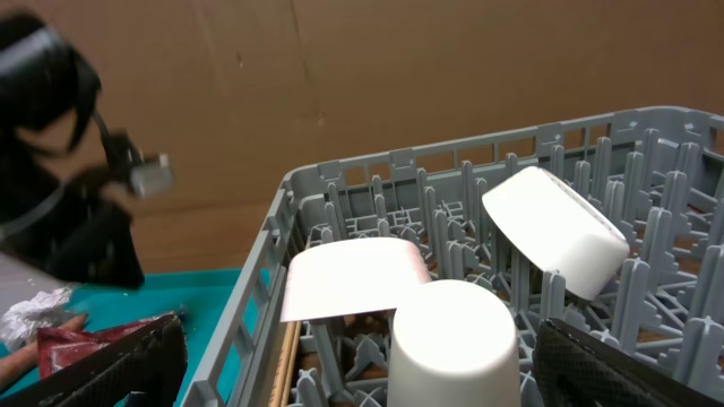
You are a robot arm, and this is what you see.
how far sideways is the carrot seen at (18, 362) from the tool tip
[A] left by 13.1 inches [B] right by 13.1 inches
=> [A] left by 13.1 inches
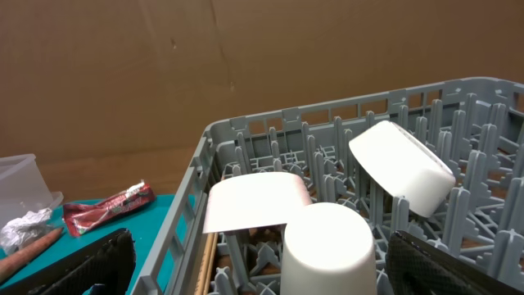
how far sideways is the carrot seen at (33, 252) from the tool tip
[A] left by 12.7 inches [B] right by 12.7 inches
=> [A] left by 12.7 inches
